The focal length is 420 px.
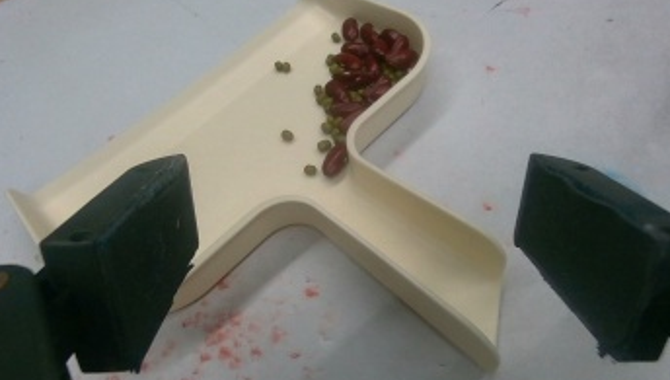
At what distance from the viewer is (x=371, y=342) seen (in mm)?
130

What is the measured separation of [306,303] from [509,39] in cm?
15.0

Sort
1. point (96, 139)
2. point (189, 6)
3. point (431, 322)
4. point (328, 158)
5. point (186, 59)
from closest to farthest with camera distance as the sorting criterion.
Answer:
point (431, 322) < point (328, 158) < point (96, 139) < point (186, 59) < point (189, 6)

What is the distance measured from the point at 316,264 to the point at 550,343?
77 millimetres

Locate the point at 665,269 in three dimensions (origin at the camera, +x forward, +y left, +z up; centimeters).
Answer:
(6.5, -5.1, -1.2)

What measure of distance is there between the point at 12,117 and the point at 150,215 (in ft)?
0.68

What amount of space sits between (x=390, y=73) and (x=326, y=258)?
0.292 feet

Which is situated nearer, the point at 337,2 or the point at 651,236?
the point at 651,236

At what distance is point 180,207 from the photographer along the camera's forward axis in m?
0.10

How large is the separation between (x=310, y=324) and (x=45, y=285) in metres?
0.09

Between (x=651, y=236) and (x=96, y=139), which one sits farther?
(x=96, y=139)

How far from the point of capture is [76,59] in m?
0.25

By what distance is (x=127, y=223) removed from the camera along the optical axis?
0.07 metres

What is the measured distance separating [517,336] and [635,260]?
6.5 centimetres

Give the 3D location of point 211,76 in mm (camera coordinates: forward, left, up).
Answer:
(216, 63, 57)

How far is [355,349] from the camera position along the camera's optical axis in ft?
0.42

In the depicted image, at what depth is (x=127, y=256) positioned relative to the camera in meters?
0.07

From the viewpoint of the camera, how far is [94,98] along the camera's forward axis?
0.742 feet

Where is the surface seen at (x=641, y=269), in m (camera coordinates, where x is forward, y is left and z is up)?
(0.067, -0.049, -0.013)

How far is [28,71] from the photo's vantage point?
0.25m

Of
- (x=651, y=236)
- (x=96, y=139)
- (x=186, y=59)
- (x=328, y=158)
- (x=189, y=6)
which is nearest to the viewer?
(x=651, y=236)

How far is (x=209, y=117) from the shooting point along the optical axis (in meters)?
0.20

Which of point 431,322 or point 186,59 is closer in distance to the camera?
point 431,322
